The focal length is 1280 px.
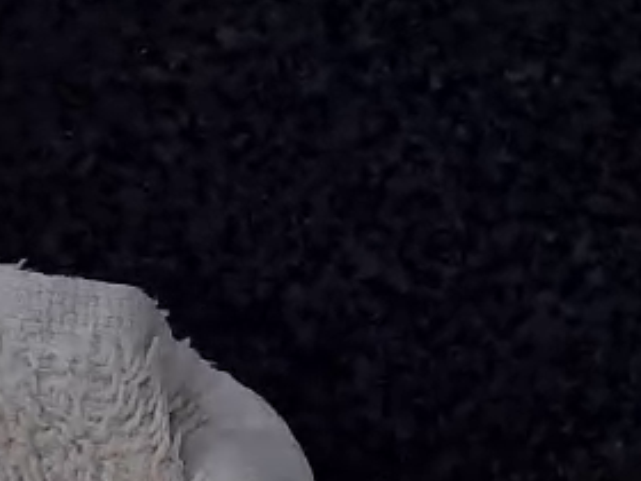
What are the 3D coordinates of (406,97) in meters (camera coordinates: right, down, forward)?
(0.009, -0.015, 0.128)

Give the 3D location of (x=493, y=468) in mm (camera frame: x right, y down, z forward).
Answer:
(16, 21, 114)

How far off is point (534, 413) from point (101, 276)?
0.149ft

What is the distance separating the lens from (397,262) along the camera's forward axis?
122 mm

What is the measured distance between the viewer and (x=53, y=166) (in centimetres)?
13.3

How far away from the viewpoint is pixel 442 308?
120mm

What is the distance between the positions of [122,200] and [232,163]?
1.2 cm

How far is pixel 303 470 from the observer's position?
0.384 ft

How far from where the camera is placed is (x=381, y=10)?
0.433 feet

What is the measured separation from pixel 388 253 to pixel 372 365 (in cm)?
1.1

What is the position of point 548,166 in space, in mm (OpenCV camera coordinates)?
(23, -8, 123)

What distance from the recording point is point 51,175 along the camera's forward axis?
132 mm

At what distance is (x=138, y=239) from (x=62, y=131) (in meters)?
0.016

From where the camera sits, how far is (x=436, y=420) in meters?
0.117

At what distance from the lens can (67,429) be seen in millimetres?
122

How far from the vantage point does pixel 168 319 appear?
0.409 feet

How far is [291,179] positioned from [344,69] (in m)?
0.013
